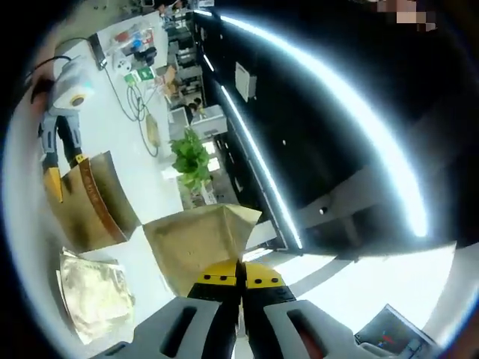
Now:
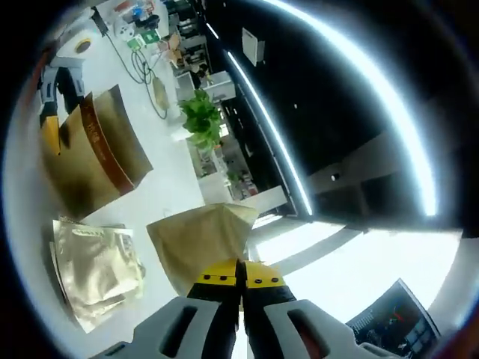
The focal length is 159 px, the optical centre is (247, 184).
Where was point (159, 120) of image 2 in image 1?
[150, 158]
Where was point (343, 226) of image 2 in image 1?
[334, 257]
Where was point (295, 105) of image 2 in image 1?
[283, 142]
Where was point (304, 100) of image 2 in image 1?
[293, 136]
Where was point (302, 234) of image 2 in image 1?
[293, 267]
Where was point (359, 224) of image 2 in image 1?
[350, 253]
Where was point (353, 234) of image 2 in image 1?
[344, 264]
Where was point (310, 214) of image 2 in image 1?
[300, 247]
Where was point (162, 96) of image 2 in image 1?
[153, 134]
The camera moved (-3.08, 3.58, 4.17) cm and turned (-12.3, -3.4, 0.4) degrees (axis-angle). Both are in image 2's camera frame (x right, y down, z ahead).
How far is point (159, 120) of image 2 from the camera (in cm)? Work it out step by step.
Match in image 1: (150, 158)
Lens distortion: too large to triangulate
Depth ~ 64.9 cm
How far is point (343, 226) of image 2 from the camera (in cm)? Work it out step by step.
Match in image 1: (334, 257)
Lens distortion: too large to triangulate
Depth ~ 289.9 cm
